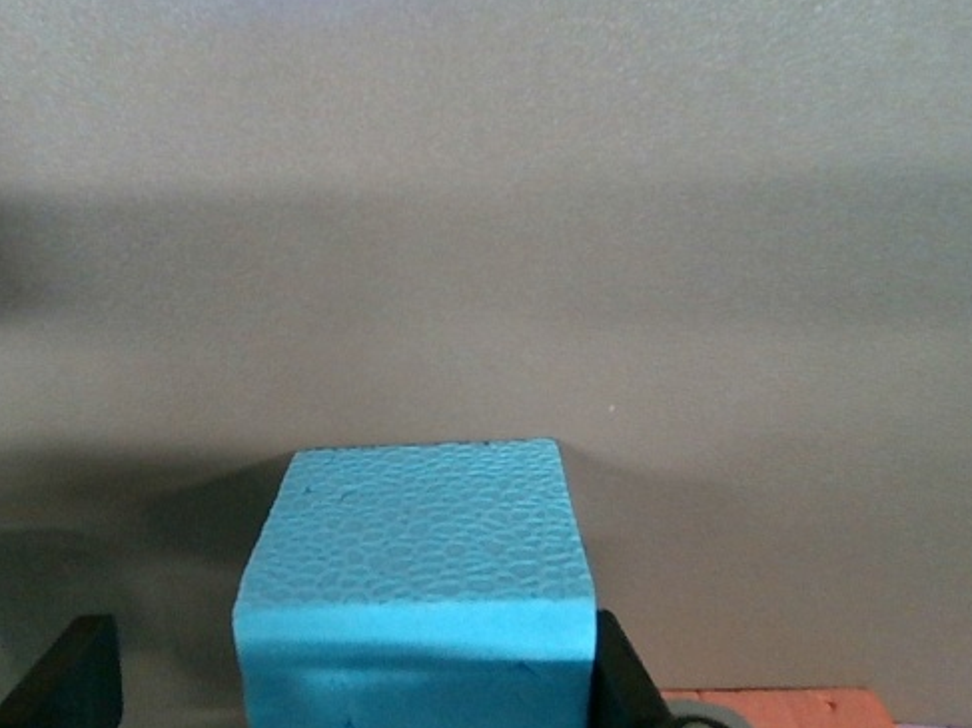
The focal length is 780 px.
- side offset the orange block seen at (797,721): 10.5 centimeters right
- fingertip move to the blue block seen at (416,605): 1.3 centimeters right; 2.4 centimeters up; 4.1 centimeters back
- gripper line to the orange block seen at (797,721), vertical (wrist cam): 3.1 centimeters down
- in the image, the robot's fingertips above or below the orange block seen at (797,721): above
